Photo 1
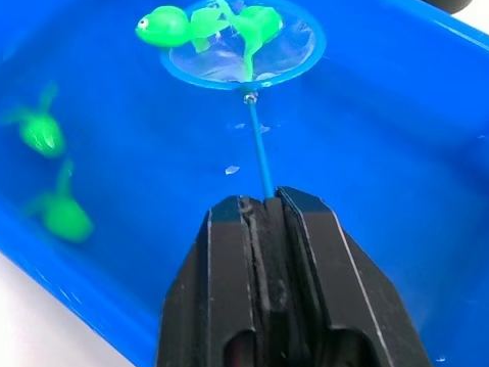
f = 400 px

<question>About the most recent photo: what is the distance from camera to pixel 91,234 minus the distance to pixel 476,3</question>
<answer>roughly -0.102 metres</answer>
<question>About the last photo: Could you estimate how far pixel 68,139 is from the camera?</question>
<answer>roughly 0.201 metres</answer>
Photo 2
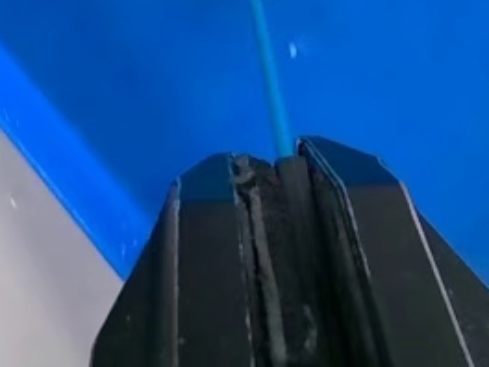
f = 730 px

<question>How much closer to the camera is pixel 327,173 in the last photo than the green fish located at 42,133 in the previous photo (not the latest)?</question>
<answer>0.115 metres</answer>
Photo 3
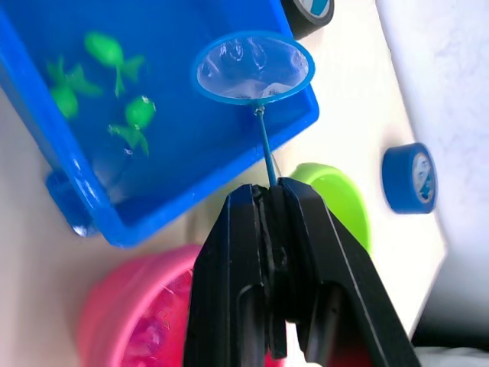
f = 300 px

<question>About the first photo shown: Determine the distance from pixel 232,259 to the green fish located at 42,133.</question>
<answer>roughly 0.165 metres</answer>
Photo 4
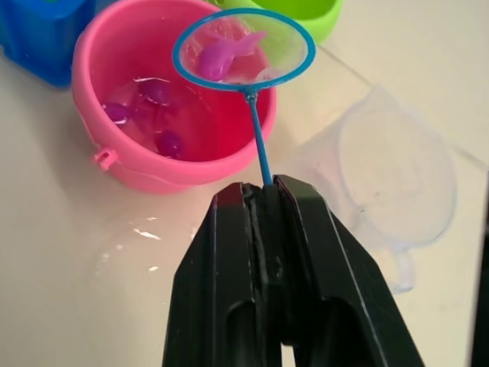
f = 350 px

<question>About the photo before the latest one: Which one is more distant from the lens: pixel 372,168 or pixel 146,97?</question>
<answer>pixel 372,168</answer>
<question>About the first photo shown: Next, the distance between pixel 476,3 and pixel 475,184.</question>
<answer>roughly 0.152 metres</answer>
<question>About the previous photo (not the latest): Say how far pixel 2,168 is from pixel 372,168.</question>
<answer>roughly 0.446 metres</answer>
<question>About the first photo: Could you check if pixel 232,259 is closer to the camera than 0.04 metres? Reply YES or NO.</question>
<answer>NO</answer>
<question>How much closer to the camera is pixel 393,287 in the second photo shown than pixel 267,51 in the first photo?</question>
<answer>0.119 metres</answer>
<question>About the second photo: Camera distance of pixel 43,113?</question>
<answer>roughly 0.131 metres</answer>
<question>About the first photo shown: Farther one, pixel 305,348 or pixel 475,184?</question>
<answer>pixel 475,184</answer>
